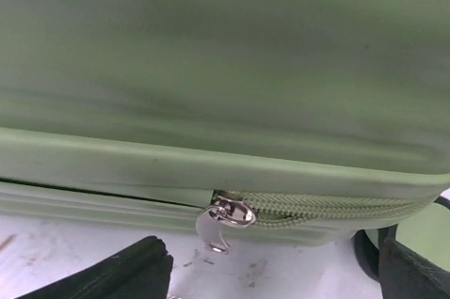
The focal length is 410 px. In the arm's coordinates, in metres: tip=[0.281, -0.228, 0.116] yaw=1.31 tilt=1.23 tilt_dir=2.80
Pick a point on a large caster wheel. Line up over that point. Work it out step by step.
Large caster wheel: at (434, 234)
Going straight down, the gripper lands at: (236, 280)
Error right in the picture ≈ 0.106 m
Error up in the picture ≈ 0.024 m
Picture right, in the arm's axes = (cos(yaw), sin(yaw)) = (cos(1.31), sin(1.31)) = (0.258, 0.966)
Picture up, in the arm's axes = (-sin(yaw), cos(yaw)) = (-0.966, 0.258)
Move = error right × picture right + error up × picture up = 0.106 × (0.258, 0.966) + 0.024 × (-0.966, 0.258) = (0.004, 0.109) m
New position = tip + move = (0.281, -0.228) + (0.004, 0.109) = (0.285, -0.119) m
Distance to move = √(0.004² + 0.109²) = 0.109 m
Lined up already (within 0.02 m)? 0.109 ≥ 0.02, so no
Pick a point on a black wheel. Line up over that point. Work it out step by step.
Black wheel: at (367, 254)
Going straight down, the gripper lands at: (236, 280)
Error right in the picture ≈ 0.076 m
Error up in the picture ≈ 0.016 m
Picture right, in the arm's axes = (cos(yaw), sin(yaw)) = (cos(1.31), sin(1.31)) = (0.258, 0.966)
Picture up, in the arm's axes = (-sin(yaw), cos(yaw)) = (-0.966, 0.258)
Move = error right × picture right + error up × picture up = 0.076 × (0.258, 0.966) + 0.016 × (-0.966, 0.258) = (0.004, 0.078) m
New position = tip + move = (0.281, -0.228) + (0.004, 0.078) = (0.285, -0.150) m
Distance to move = √(0.004² + 0.078²) = 0.078 m
Lined up already (within 0.02 m)? 0.078 ≥ 0.02, so no
